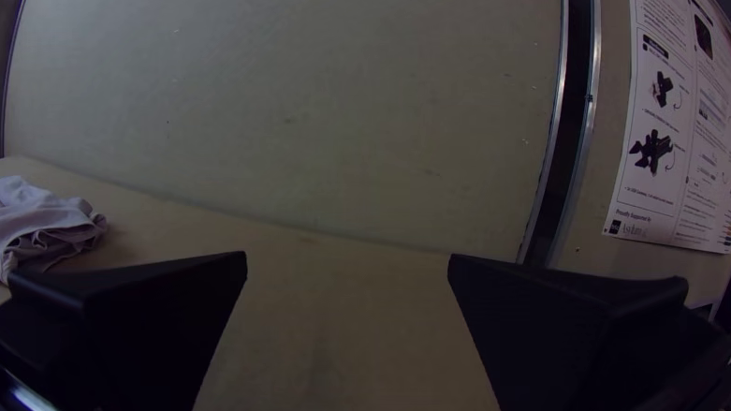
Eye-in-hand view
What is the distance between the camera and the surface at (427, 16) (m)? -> 0.50 metres, roughly.
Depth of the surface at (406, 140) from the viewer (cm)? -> Approximately 55 centimetres.
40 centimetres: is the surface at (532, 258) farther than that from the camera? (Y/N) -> Y
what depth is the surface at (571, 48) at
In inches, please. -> Maybe 20 inches.
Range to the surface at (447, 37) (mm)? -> Somewhere near 506 millimetres.
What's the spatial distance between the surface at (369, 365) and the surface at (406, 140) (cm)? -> ~39 centimetres
